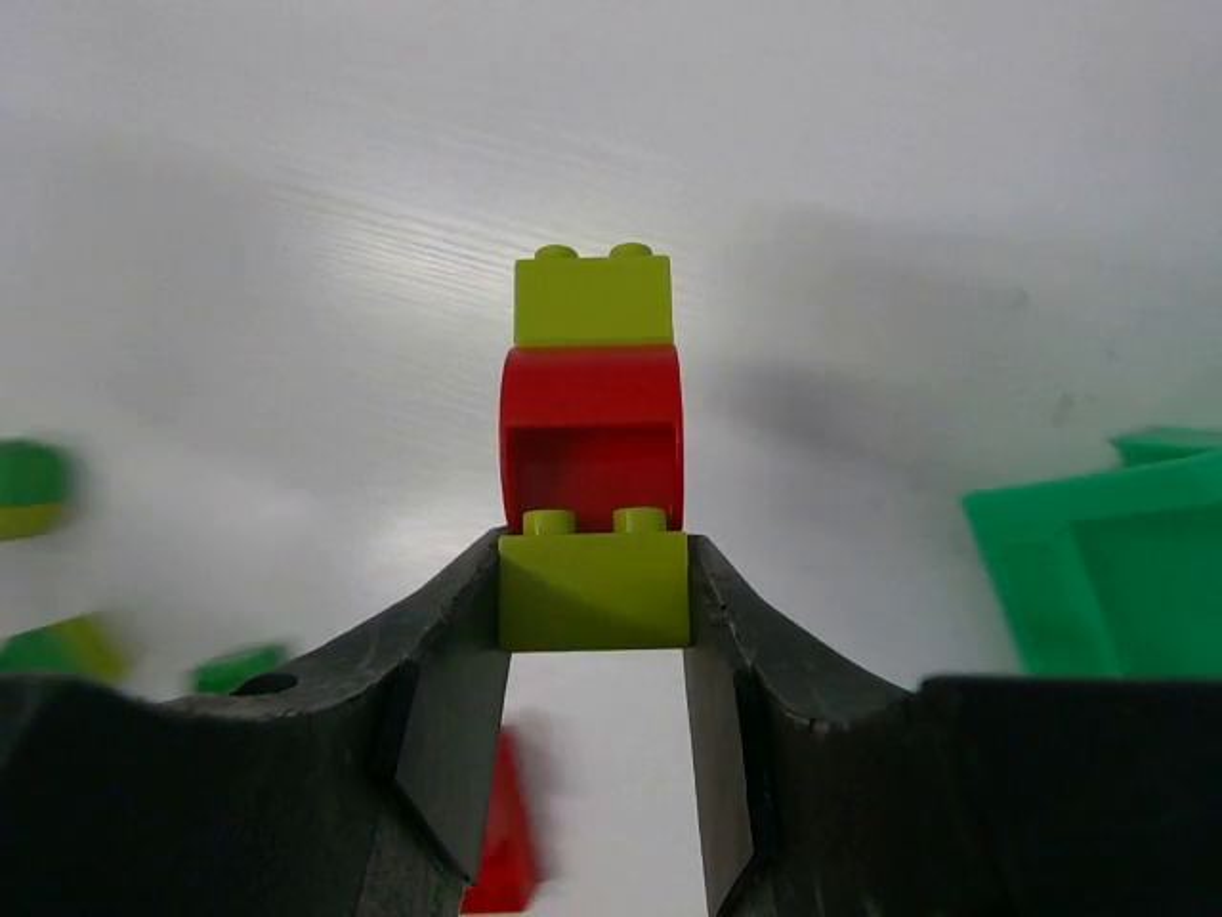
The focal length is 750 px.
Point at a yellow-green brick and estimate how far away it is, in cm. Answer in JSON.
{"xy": [575, 300], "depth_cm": 14.8}
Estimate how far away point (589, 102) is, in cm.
28.5
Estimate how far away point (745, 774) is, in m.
0.065
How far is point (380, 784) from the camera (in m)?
0.067
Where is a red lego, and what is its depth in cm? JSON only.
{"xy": [592, 415], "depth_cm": 13.3}
